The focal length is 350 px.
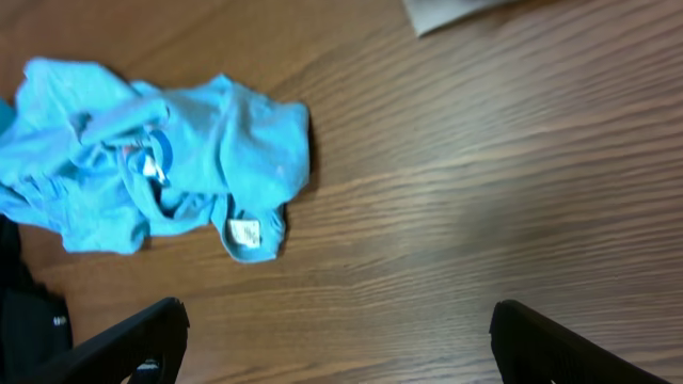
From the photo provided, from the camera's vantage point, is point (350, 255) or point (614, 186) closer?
point (614, 186)

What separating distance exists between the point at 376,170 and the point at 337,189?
0.040m

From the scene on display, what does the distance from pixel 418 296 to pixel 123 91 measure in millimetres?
376

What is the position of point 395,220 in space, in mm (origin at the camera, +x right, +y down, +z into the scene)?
(49, 25, 297)

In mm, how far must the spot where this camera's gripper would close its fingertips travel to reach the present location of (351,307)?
235

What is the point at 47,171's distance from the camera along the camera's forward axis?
408 millimetres

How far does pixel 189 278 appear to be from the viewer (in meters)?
0.397

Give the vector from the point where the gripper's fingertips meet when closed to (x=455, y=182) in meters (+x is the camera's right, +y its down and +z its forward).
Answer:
(0.093, -0.041, 0.181)

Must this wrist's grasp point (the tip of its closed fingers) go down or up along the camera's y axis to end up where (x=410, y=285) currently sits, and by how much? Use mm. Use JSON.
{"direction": "down", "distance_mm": 46}

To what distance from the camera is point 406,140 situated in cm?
28.9

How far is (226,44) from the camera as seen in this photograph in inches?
14.05

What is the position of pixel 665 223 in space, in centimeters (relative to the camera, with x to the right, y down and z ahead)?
(21.4, 2.2, 22.5)

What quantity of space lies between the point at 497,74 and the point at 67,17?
1.772 feet

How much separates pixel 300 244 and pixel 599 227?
0.789 ft

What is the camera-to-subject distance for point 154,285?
0.422m

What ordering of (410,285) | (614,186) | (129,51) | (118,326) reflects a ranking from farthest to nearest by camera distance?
(129,51), (410,285), (614,186), (118,326)

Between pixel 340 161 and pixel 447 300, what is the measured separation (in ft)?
0.487

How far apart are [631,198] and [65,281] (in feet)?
2.175

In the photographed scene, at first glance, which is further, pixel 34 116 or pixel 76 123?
pixel 34 116

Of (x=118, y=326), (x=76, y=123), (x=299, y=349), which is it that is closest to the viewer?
(x=118, y=326)

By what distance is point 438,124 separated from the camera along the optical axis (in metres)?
0.278

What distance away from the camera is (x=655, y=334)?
23.0cm

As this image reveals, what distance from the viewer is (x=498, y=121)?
260 millimetres

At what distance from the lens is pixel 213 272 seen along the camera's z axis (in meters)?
0.382

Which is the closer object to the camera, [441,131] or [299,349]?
[441,131]

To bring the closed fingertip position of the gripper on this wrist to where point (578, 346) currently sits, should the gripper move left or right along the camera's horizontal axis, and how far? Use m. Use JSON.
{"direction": "right", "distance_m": 0.046}

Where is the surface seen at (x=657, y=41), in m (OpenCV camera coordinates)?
(0.205, -0.096, 0.221)
